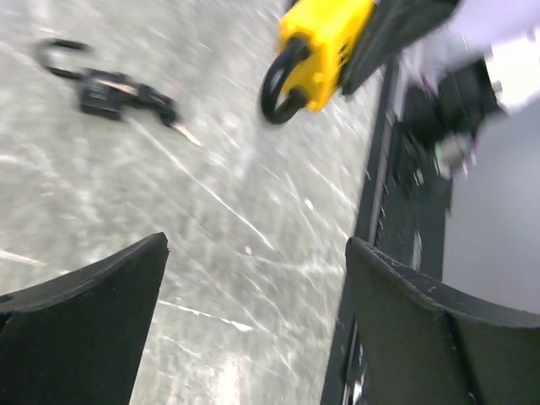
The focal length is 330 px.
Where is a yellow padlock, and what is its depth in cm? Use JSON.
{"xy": [319, 29], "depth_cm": 12.3}
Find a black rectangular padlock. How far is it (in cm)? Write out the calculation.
Location: (99, 100)
Opposite edges: (99, 115), (105, 72)
Size in pixels = √((105 − 99)² + (115 − 72)²) = 43 px
True size ≈ 5.1 cm
Depth = focal length × true size ÷ size in pixels = 330 × 5.1 ÷ 43 = 39.1 cm
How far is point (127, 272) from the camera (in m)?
0.110
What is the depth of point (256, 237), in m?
0.409
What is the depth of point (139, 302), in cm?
12.0
